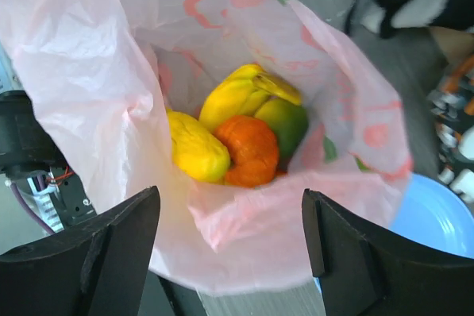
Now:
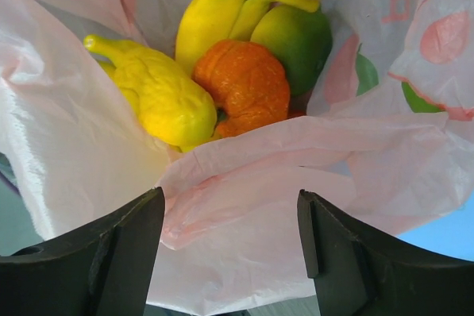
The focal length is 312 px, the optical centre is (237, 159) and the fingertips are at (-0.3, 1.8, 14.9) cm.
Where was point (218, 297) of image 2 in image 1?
[226, 282]
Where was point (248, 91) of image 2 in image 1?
[253, 148]
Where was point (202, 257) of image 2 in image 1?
[215, 256]
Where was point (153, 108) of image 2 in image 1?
[188, 151]
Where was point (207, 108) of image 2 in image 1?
[226, 155]
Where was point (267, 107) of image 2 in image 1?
[263, 161]
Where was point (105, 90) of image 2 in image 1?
[163, 132]
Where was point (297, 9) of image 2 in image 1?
[287, 102]
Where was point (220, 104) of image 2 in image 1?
[232, 155]
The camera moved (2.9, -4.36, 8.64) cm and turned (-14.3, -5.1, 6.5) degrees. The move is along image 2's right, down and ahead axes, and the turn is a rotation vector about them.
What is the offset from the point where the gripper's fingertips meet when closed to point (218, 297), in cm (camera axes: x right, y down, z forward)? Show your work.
Match in image 1: (226, 282)
Lens distortion: small
With the camera's turn undone = (226, 282) rotated by (14.3, 5.1, -6.5) degrees = (263, 198)
Parallax in y = 198 - 297 = -99 px
Pixels from centre = 198 - 159 = 39 px
Depth = (focal length * move down - pixels from centre * move ahead) / parallax = (312 * (-4.36) - 39 * 8.64) / (-99) = (-1360.32 - 336.96) / (-99) = -1697.28 / (-99) = 17.1 cm
Right of the camera = (x - centre x) * depth / focal length = (218 - 237) * 17.1 / 312 = -1.0 cm
Down from the camera = (y - centre y) * depth / focal length = (297 - 159) * 17.1 / 312 = 7.6 cm
From the fingertips = (right, down, depth) - fingertips = (-1.0, 7.6, 17.1) - (-0.3, 1.8, 14.9) = (-0.7, 5.8, 2.2) cm
Between the fingers? no
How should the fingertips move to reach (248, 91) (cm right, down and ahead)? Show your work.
Match in image 1: (253, 148)
Lens distortion: small
With the camera's turn undone = (253, 148) rotated by (14.3, 5.1, -6.5) degrees = (276, 64)
Parallax in x = 276 - 248 = 28 px
Pixels from centre = 276 - 237 = 39 px
Depth = (focal length * move right - pixels from centre * move ahead) / parallax = (312 * 2.9 - 39 * 8.64) / 28 = (904.8 - 336.96) / 28 = 567.84 / 28 = 20.3 cm
Right of the camera = (x - centre x) * depth / focal length = (248 - 237) * 20.3 / 312 = 0.7 cm
Down from the camera = (y - centre y) * depth / focal length = (91 - 159) * 20.3 / 312 = -4.4 cm
From the fingertips = (right, down, depth) - fingertips = (0.7, -4.4, 20.3) - (-0.3, 1.8, 14.9) = (1.0, -6.2, 5.4) cm
Between the fingers? no
